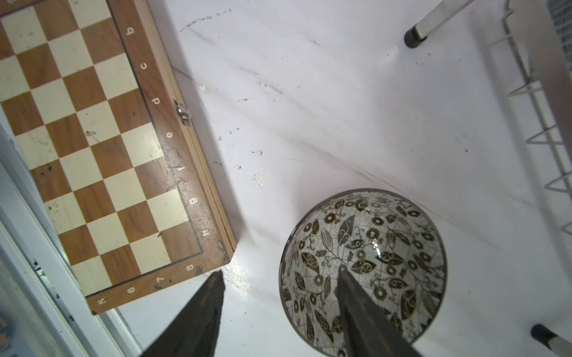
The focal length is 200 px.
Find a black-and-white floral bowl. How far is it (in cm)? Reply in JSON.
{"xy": [386, 247], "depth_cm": 17.8}
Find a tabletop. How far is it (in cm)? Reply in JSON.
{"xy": [340, 108], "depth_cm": 18.6}
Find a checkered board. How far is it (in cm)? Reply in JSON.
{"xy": [93, 139], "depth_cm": 15.2}
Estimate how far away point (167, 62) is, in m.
0.173
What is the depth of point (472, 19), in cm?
18.5
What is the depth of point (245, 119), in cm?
18.4
